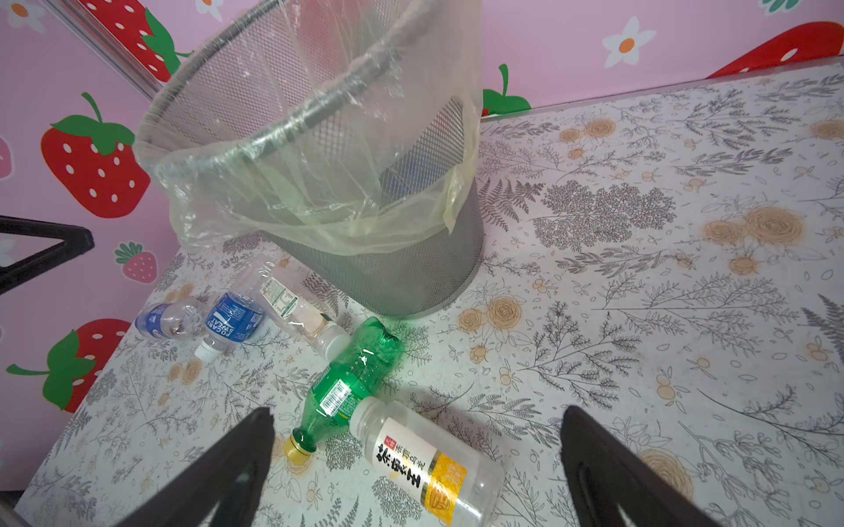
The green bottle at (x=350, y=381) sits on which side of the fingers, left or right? Left.
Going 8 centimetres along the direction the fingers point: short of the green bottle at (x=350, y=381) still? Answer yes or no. Yes.
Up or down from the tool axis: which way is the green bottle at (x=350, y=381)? Down.
